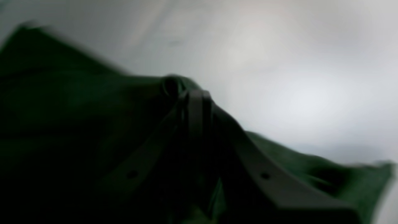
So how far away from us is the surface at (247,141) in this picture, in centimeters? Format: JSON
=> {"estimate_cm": 7.4}
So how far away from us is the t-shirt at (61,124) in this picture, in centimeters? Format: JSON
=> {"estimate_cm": 13.8}
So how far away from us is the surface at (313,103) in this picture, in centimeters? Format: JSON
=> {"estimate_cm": 20.6}
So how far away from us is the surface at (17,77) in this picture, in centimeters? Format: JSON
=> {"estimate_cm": 13.4}
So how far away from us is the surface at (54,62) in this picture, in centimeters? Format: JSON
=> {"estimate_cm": 13.8}
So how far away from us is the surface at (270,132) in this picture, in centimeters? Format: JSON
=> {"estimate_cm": 18.9}
